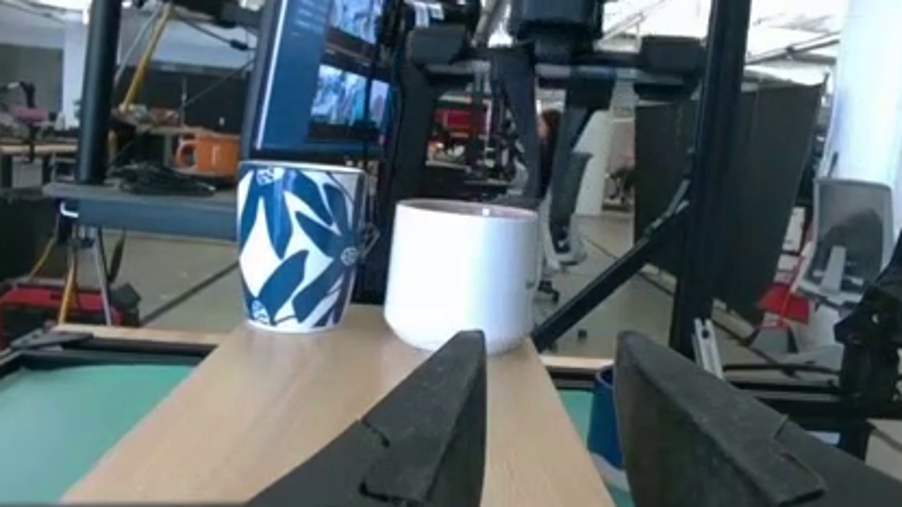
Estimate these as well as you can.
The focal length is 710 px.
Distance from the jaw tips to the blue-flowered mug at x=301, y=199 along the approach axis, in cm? 31.9 centimetres
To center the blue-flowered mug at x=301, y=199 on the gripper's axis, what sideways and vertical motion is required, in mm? 127 millimetres to the left, 71 millimetres down
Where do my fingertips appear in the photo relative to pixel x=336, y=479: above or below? above
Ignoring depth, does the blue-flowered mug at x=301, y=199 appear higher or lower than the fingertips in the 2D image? higher
